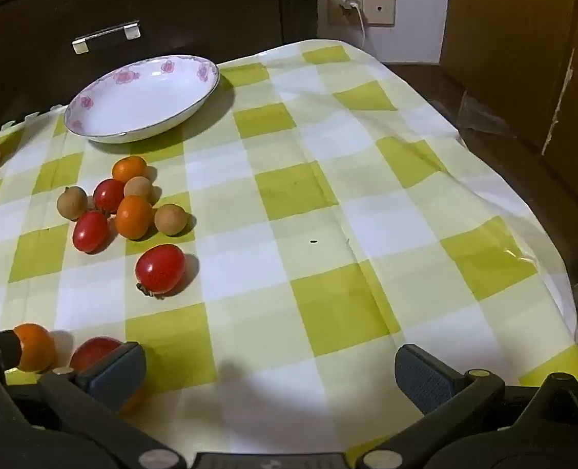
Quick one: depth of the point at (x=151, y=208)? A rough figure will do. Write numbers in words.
two hundred eighty-three millimetres

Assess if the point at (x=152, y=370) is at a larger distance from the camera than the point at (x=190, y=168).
no

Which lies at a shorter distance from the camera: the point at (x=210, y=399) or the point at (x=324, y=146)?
the point at (x=210, y=399)

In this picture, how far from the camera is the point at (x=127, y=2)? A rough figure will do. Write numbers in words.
three hundred ninety-three millimetres

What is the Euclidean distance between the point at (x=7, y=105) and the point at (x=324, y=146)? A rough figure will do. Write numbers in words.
four hundred seventy-four millimetres

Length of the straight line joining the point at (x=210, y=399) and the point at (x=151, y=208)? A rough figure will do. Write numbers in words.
one hundred fifty-five millimetres

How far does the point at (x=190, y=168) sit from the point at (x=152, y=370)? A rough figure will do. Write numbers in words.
one hundred ninety-five millimetres

